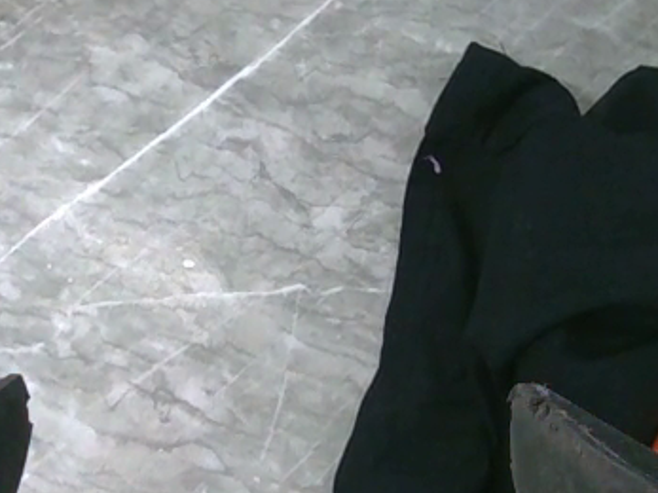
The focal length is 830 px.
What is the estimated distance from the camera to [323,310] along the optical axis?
0.32m

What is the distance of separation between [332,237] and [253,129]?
55 millimetres

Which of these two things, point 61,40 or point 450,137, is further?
point 61,40

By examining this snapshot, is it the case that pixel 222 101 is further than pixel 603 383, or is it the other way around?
pixel 222 101

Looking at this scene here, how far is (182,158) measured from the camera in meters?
0.33

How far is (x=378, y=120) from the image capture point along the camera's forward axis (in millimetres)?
333

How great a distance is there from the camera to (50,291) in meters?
0.33

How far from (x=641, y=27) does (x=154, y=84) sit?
0.20 meters

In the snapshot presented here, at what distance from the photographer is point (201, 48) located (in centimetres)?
34.2

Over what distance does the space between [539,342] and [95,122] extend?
198mm

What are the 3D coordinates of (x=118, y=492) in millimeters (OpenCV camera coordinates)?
(-82, 95, 309)

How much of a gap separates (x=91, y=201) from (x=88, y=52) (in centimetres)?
6.4

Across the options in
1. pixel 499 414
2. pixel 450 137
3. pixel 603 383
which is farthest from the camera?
pixel 450 137

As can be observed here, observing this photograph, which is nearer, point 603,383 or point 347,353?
point 603,383

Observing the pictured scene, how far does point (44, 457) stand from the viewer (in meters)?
0.31

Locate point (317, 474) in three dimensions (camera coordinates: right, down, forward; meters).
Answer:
(-0.005, 0.087, 0.307)

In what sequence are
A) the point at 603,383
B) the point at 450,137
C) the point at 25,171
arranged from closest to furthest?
the point at 603,383 → the point at 450,137 → the point at 25,171

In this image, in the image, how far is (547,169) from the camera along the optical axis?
10.48 inches

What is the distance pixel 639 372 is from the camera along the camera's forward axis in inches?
9.81

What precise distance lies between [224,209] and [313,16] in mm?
88

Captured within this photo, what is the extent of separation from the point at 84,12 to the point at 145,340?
141 millimetres

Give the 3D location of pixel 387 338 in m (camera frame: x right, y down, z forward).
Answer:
(0.022, 0.035, 0.311)

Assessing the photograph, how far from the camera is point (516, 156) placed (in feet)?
0.95
